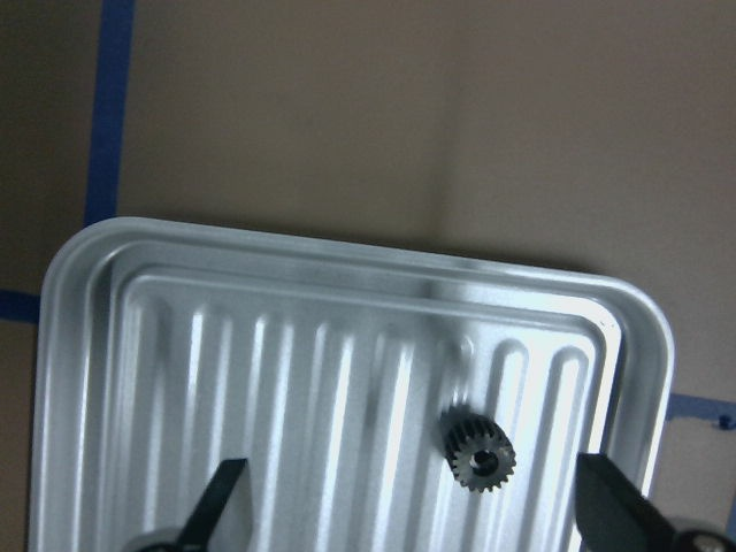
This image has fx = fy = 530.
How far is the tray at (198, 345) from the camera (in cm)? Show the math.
Actual size ≈ 20.6 cm
Opposite edges: (37, 385), (669, 385)
Size in the image = 669 - 37 = 632 px
Distance from the camera = focal length × actual size / size in the image = 530 × 20.6 / 632 = 17.3 cm
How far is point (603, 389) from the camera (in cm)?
18.7
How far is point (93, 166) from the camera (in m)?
0.173
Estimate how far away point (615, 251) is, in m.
0.183
